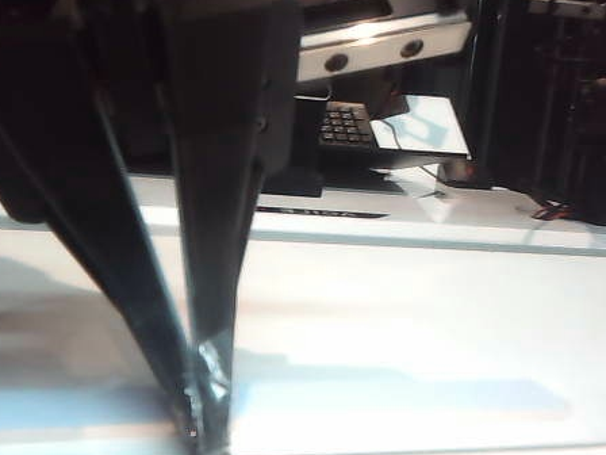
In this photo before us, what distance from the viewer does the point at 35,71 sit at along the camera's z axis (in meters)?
0.101

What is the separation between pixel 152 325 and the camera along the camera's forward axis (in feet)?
0.371

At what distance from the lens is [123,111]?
0.113m

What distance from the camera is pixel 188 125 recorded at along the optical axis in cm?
10.7

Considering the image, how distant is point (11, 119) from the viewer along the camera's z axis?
0.335 feet

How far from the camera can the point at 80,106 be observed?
106mm

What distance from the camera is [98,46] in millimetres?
108

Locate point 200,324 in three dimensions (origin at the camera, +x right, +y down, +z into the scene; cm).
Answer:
(-1.9, 1.8, 11.5)

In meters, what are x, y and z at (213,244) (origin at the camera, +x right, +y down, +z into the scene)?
(-0.017, 0.003, 0.115)

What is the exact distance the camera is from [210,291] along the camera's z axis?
0.116m

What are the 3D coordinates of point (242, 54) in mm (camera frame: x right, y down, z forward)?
(-10, -29, 104)

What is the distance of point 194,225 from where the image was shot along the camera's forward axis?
11.3cm
